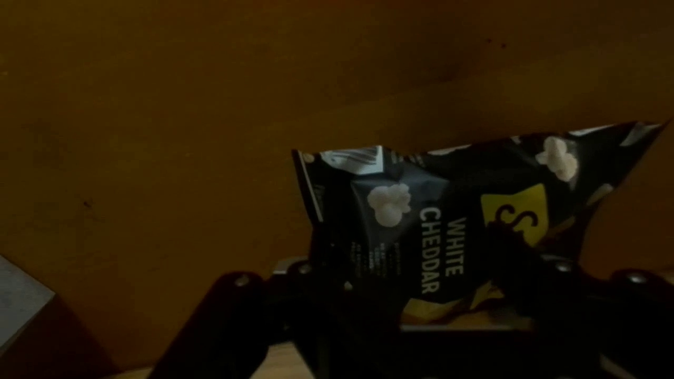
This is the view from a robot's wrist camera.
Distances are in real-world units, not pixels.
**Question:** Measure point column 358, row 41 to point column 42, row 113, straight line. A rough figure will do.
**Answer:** About 15 cm.

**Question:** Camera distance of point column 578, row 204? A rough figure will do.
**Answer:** About 17 cm.

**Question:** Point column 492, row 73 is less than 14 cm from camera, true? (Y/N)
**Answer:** N.

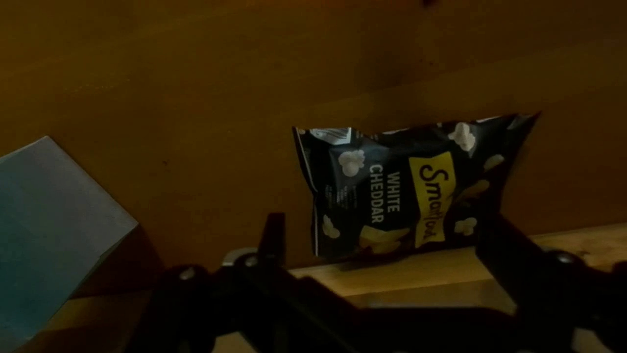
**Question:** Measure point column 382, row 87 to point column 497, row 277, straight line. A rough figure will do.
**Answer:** About 16 cm.

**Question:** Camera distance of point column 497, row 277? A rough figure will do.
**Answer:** About 14 cm.

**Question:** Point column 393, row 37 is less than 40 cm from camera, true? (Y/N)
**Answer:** Y.

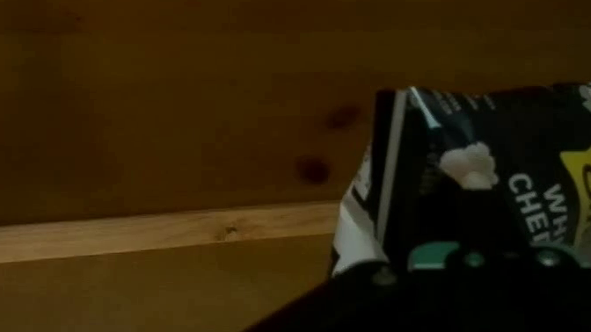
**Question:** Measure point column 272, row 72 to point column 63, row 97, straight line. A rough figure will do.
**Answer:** About 14 cm.

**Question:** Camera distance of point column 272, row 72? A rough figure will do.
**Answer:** About 48 cm.

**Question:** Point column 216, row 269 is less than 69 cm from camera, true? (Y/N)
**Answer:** Y.

